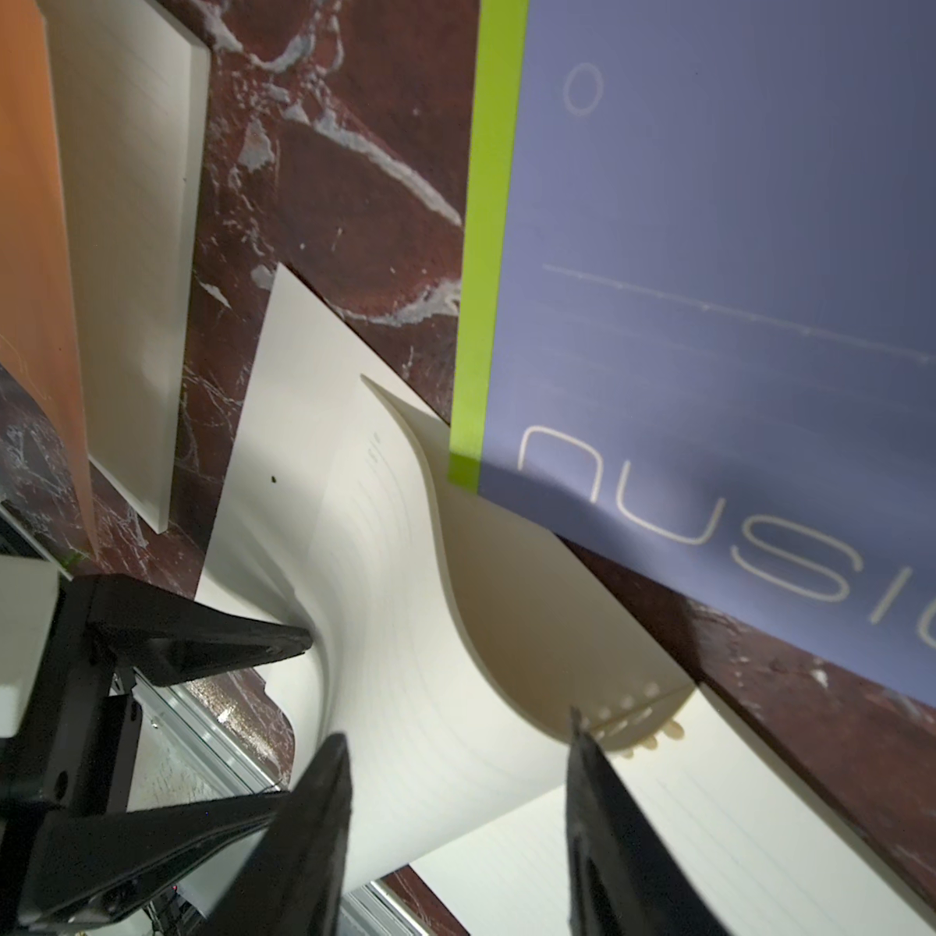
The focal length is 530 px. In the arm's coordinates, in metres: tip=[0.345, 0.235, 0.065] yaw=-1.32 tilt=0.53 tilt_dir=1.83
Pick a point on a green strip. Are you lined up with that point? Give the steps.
Green strip: at (495, 157)
Spot straight below the gripper: (503, 685)
Offset right in the image ≈ -0.022 m
Offset up in the image ≈ 0.090 m
Image right, in the arm's axes = (cos(yaw), sin(yaw)) = (cos(-1.32), sin(-1.32)) = (0.248, -0.969)
Image up, in the arm's axes = (-sin(yaw), cos(yaw)) = (0.969, 0.248)
Move = offset right · image right + offset up · image up = -0.022 · (0.248, -0.969) + 0.090 · (0.969, 0.248) = (0.082, 0.044) m
New position = tip + move = (0.345, 0.235) + (0.082, 0.044) = (0.427, 0.279) m
Distance to move = √(0.082² + 0.044²) = 0.093 m
Lined up (within 0.02 m)? 0.093 ≥ 0.02, so no
